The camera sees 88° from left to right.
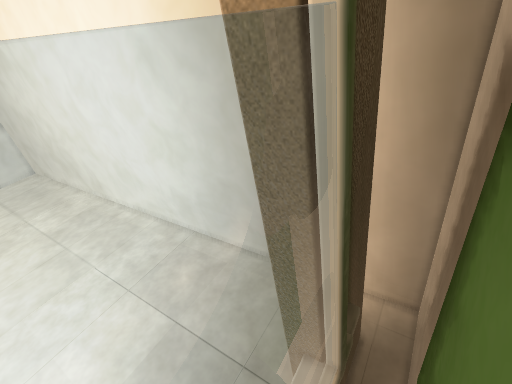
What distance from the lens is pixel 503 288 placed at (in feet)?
0.875

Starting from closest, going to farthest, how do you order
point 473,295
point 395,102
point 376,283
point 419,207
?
point 473,295, point 395,102, point 419,207, point 376,283

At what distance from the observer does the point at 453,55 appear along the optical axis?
928 millimetres

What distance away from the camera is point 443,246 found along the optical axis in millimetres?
1017

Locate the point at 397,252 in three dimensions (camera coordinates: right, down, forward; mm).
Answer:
(807, 345, 1494)

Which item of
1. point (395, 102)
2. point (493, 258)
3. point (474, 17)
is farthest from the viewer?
point (395, 102)

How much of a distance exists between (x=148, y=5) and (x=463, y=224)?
6.104 ft

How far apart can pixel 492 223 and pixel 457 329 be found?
0.199m

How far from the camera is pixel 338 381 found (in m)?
0.754

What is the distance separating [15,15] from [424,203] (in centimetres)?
363.2

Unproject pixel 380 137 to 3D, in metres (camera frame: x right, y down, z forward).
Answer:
(0.576, -0.252, 1.211)

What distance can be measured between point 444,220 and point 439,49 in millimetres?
725

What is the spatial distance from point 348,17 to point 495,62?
2.167 feet

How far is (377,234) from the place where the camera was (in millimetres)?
1503

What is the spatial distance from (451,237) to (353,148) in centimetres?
47.6

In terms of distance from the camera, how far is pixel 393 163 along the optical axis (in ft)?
4.074

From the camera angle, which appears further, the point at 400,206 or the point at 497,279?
the point at 400,206

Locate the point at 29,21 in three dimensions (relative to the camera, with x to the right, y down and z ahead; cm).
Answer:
(-201.0, -151.3, 232.5)

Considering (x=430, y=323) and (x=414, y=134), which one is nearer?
(x=430, y=323)

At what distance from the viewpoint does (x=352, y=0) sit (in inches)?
12.38

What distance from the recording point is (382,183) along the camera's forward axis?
1324mm

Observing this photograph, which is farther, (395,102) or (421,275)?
(421,275)

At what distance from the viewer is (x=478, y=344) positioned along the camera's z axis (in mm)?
309
